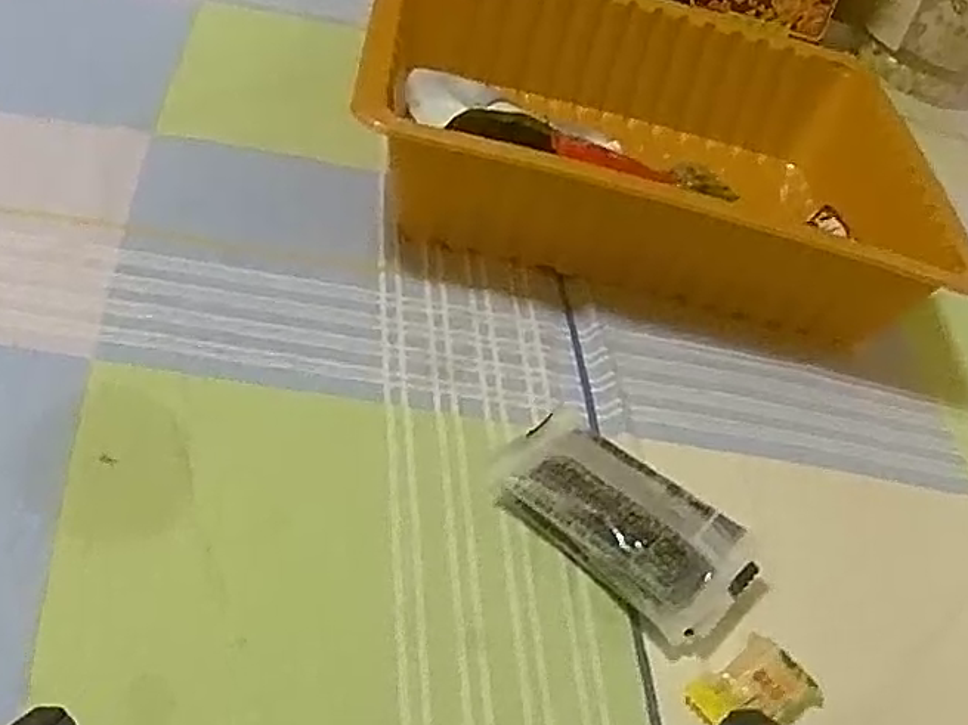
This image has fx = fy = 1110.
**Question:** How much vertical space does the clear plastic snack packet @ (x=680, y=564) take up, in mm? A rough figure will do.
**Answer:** 20 millimeters

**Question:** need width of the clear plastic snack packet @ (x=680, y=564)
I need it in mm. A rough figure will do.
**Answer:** 39 millimeters

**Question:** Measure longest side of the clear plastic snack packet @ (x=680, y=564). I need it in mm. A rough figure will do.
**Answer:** 86 millimeters

